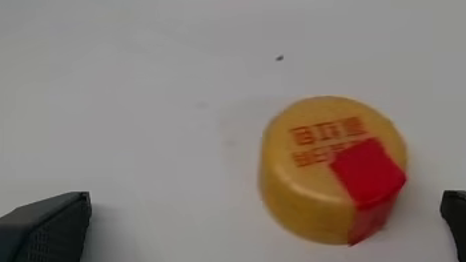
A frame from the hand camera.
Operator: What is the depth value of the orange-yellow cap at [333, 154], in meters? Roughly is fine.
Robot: Around 0.10 meters.
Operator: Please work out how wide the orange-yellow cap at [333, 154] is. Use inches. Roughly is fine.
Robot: Roughly 1 inch.
